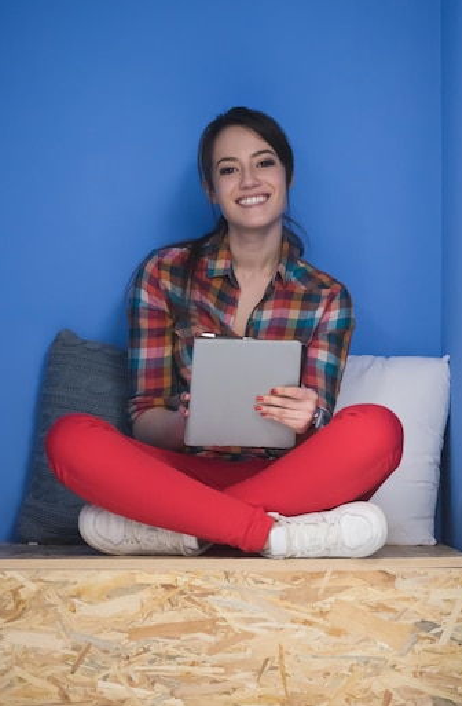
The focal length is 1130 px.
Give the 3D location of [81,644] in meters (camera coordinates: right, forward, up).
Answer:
(-0.28, 2.15, -0.55)

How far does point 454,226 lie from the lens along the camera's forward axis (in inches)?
108

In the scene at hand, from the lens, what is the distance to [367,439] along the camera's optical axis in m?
2.21

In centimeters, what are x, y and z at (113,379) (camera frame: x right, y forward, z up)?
(-28, 272, -6)

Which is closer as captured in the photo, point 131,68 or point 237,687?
point 237,687

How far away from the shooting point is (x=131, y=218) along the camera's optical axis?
2.86 m

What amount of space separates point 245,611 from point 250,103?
53.4 inches

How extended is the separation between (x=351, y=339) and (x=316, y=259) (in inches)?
8.9

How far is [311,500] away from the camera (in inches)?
88.0

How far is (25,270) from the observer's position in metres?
2.84

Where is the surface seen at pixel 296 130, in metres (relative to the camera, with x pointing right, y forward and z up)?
(0.17, 2.90, 0.57)

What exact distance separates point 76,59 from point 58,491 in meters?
1.11

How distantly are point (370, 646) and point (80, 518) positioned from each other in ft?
2.03

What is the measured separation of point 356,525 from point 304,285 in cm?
69

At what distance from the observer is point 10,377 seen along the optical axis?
2.81 metres

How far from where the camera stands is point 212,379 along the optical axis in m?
2.16

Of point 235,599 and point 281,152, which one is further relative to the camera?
point 281,152

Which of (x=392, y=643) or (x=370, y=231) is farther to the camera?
(x=370, y=231)

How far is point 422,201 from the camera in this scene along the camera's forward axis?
2.91 m

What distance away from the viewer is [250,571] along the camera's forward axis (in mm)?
2170

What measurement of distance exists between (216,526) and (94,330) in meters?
0.87
